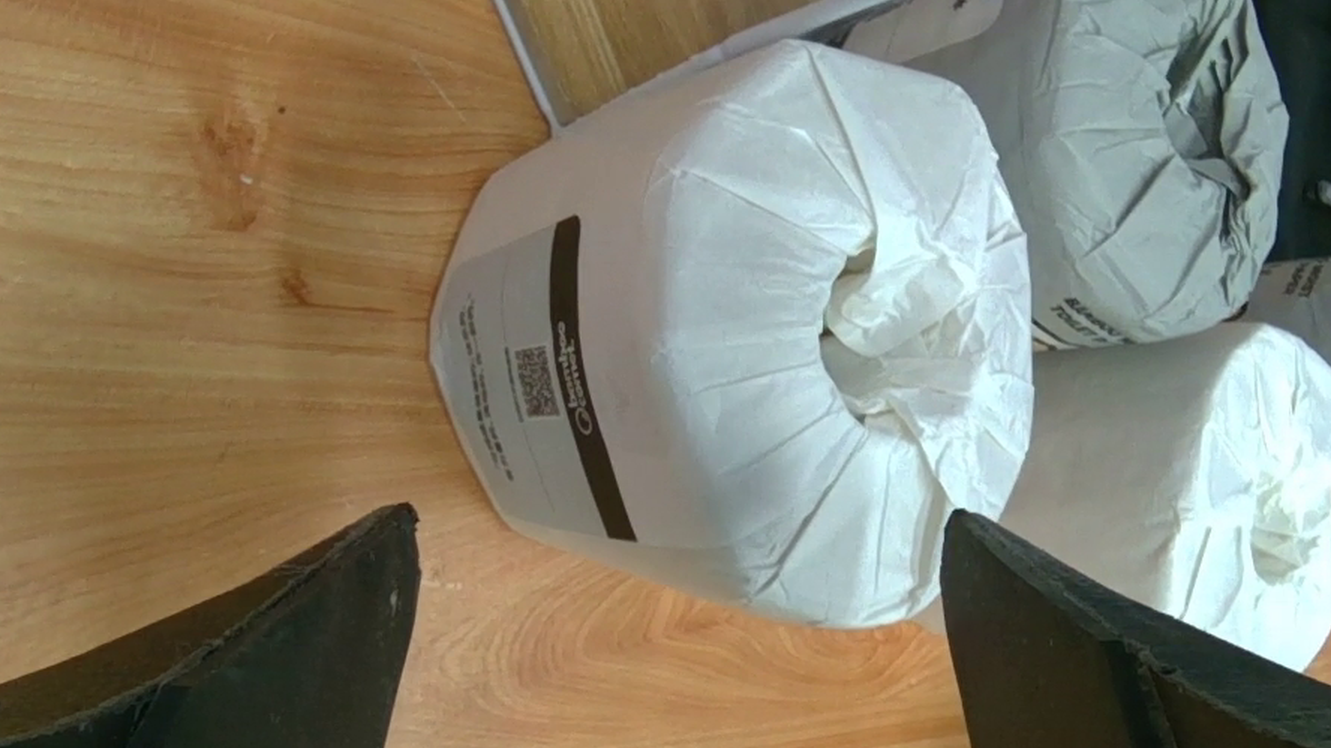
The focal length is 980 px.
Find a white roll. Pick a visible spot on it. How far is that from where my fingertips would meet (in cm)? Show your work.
Where the fingertips would meet: pixel (678, 538), depth ≈ 14.9 cm
White roll: pixel (733, 312), depth ≈ 16.2 cm
Ahead = object depth - fingertip depth = 16.2 - 14.9 = 1.3 cm
Right of the fingertips ≈ 0.9 cm
Down from the fingertips ≈ -3.6 cm
Distance = √(ahead² + right² + down²) = √(1.3² + 0.9² + (-3.6)²) = 3.9 cm
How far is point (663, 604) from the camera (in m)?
0.288
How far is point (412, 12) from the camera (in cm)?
24.2
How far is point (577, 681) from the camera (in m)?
0.272
